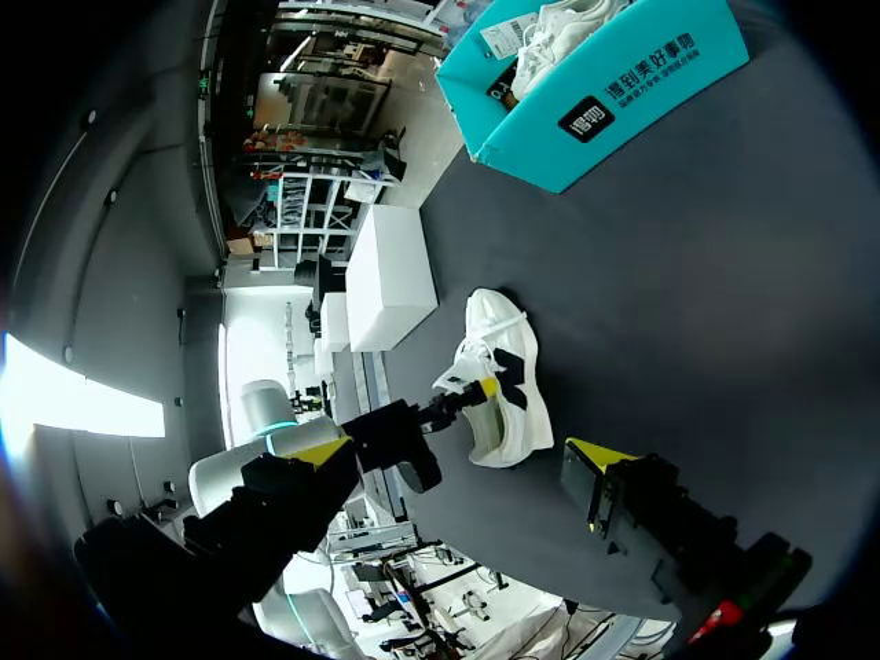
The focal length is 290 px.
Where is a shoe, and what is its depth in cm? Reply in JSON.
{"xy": [497, 351], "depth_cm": 41.8}
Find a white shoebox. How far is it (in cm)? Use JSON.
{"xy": [389, 285], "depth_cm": 63.2}
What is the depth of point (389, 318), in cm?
69.1
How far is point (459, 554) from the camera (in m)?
1.679
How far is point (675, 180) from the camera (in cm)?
22.2
